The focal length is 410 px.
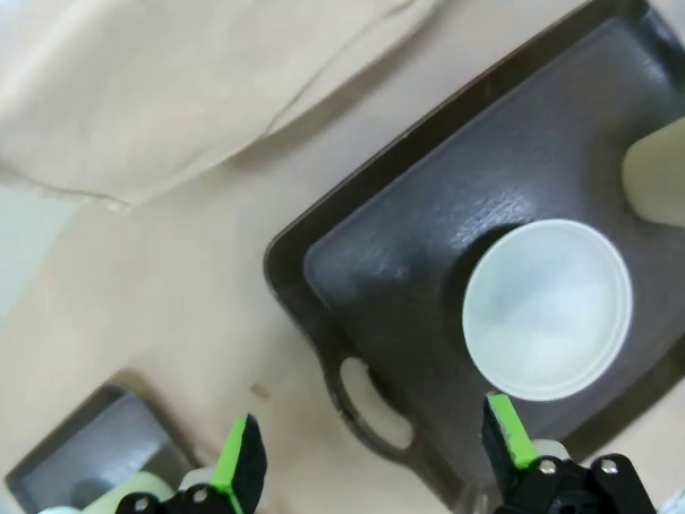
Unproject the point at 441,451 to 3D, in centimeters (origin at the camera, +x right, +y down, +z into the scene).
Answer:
(8.3, 16.1, 31.0)

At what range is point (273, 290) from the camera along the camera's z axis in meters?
0.299

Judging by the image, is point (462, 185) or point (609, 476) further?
point (462, 185)

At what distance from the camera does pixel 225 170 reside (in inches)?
11.79

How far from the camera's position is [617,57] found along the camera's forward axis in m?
0.269

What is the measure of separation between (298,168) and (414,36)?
13.9 cm

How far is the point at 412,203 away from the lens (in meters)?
0.294

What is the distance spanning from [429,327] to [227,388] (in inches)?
6.70

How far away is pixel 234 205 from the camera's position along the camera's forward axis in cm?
30.0

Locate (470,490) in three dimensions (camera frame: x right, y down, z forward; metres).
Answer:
(0.114, 0.205, 0.310)

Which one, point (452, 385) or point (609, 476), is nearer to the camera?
point (609, 476)

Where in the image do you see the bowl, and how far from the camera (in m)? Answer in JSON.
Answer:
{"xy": [549, 307], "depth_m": 0.278}

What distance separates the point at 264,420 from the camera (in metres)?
0.318

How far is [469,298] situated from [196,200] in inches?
8.52

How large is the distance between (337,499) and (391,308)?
18.6 cm

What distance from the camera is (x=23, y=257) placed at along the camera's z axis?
0.311 metres

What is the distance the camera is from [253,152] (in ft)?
0.977
